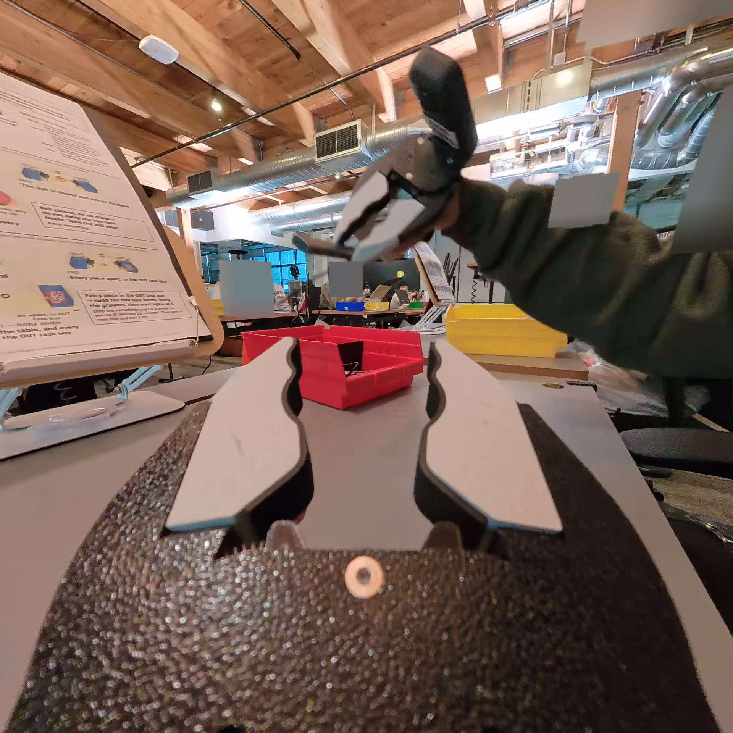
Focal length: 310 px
If you measured straight from the yellow bin at [499, 333] to the grey table at [357, 456] with a ruler, what would you get, in cm? Answer in a sentence.

In the real scene, the yellow bin at [499, 333] and the grey table at [357, 456] are separated by 61.9 centimetres, point to point.

Is it more than 130 centimetres from the camera to the yellow bin at [499, 333]?

Nope

What is the distance between the camera and the stand at [79, 238], in cm? Answer in a sentence.

The stand at [79, 238] appears at a camera distance of 39.2 centimetres.

Compute the norm of the vector from the stand at [79, 238] to the red bin at [380, 373]. Use cm. Answer in a sentence.

A string stretched from the stand at [79, 238] to the red bin at [380, 373] would measure 43.5 centimetres.

How far away from the viewer does the hub at [317, 246] sit, in cm? Answer in a sentence.

The z-distance from the camera to the hub at [317, 246] is 27.4 centimetres.

I'm trying to tell which is farther from the camera, the red bin at [380, 373] or the grey table at [357, 456]. Answer in a sentence.

From the camera's viewpoint, the farther of the red bin at [380, 373] and the grey table at [357, 456] is the red bin.

